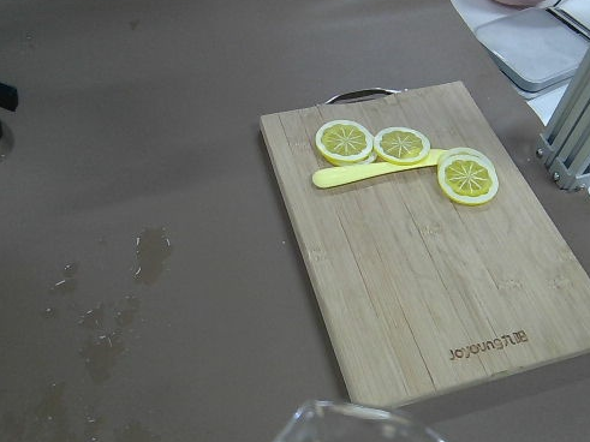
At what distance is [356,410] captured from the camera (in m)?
0.423

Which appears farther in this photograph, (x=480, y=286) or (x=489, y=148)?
(x=489, y=148)

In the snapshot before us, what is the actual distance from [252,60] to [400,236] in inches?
12.02

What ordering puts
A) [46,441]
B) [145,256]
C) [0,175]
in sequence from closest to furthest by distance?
[46,441]
[145,256]
[0,175]

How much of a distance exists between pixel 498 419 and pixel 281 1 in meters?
0.580

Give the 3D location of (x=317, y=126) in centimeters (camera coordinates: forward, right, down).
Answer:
(58.9, 2.4, -9.9)

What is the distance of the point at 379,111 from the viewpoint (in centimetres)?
60.6

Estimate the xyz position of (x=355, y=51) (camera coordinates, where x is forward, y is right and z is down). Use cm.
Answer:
(69.4, 7.4, -21.0)

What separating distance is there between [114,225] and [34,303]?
9.9cm

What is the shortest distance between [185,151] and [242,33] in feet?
0.687

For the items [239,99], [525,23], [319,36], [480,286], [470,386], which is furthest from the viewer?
[525,23]

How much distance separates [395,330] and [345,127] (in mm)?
227

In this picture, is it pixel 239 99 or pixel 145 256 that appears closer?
pixel 145 256

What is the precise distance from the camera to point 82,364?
0.450 meters

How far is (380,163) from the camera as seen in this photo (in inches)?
21.67

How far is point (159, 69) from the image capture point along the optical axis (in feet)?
2.182

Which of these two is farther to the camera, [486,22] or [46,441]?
[486,22]

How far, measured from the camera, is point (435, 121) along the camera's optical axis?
1.962 ft

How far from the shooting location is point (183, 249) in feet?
1.699

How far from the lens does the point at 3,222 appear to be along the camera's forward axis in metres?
0.531

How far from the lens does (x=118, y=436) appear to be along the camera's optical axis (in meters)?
0.417

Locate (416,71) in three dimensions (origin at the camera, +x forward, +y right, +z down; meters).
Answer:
(0.673, 0.146, -0.180)

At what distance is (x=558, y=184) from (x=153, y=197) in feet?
1.336
